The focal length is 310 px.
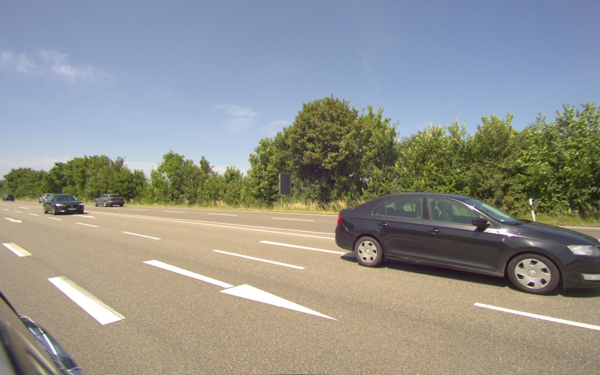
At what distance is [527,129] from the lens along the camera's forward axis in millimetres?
17073

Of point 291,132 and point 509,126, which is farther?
point 291,132

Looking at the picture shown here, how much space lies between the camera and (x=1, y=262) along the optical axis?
270 inches

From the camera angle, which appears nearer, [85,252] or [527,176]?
[85,252]

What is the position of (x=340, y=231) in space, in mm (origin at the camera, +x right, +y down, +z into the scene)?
(954, 926, 6632)

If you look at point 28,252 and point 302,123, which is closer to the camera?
point 28,252

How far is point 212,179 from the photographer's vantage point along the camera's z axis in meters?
41.3

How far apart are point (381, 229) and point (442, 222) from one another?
1086 mm

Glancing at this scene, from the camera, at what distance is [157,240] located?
391 inches

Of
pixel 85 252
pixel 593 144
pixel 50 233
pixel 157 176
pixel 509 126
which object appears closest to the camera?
pixel 85 252

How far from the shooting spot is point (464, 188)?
1827 centimetres

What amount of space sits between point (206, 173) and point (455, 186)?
31.1 metres

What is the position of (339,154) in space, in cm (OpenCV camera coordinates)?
(316, -221, 2239)

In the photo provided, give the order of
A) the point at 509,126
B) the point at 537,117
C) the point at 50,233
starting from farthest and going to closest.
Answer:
1. the point at 509,126
2. the point at 537,117
3. the point at 50,233

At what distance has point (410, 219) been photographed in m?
6.52

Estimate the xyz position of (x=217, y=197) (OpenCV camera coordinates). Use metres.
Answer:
(-8.92, 1.25, 35.69)

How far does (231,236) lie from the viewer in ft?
35.0

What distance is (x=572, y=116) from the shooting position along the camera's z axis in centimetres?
1594

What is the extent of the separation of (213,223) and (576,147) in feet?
61.0

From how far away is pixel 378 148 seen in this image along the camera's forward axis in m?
22.1

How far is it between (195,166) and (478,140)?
108 ft

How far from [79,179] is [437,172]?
215 ft

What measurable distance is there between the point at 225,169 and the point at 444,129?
2477cm
